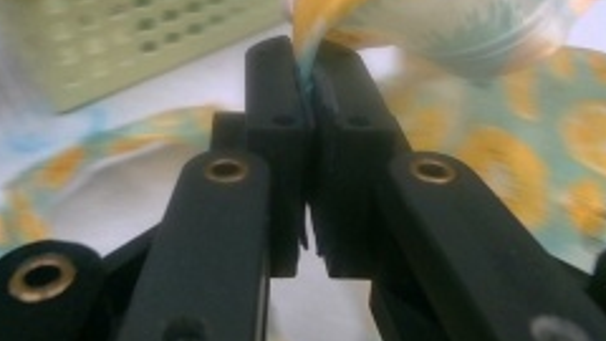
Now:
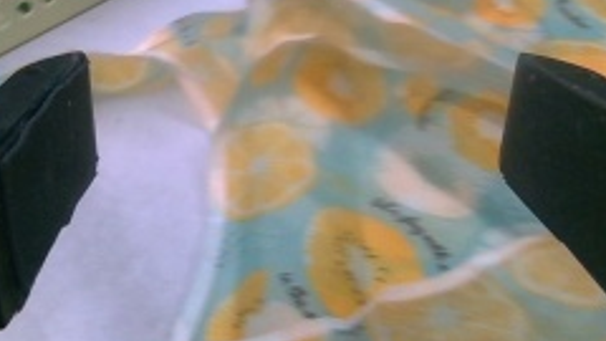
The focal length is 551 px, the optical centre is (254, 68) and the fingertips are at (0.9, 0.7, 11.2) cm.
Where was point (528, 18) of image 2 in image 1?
out of view
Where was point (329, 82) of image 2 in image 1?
[488, 170]
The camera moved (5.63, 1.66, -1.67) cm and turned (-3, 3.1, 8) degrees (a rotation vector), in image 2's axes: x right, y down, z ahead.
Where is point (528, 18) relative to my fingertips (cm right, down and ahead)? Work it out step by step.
Match in image 1: out of view, so can't triangulate
Estimated depth ≈ 29.8 cm
Right of the camera ≈ 15.0 cm
Down from the camera ≈ -2.7 cm
From the fingertips = (right, down, depth) − fingertips = (15.0, -2.7, 29.8) − (0.9, 0.7, 11.2) = (14.1, -3.4, 18.6) cm
Between the fingers? no
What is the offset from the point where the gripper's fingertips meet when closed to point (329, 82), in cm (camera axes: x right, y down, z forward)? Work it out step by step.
Match in image 1: (488, 170)
Lens distortion: small
Corrected for the turn = (488, 170) rotated by (3, -3.1, -8) degrees = (462, 108)
Parallax in x = 462 − 329 = 133 px
Pixels from centre = 462 − 254 = 208 px
Depth = (focal length × move right − pixels from centre × move ahead) / parallax = (551 × 5.63 − 208 × (-1.67)) / 133 = (3102.13 − (-347.36)) / 133 = 3449.49 / 133 = 25.9 cm
Right of the camera = (x − centre x) × depth / focal length = (329 − 254) × 25.9 / 551 = 3.5 cm
Down from the camera = (y − centre y) × depth / focal length = (82 − 68) × 25.9 / 551 = 0.7 cm
From the fingertips = (right, down, depth) − fingertips = (3.5, 0.7, 25.9) − (0.9, 0.7, 11.2) = (2.6, 0.0, 14.7) cm
Between the fingers? no
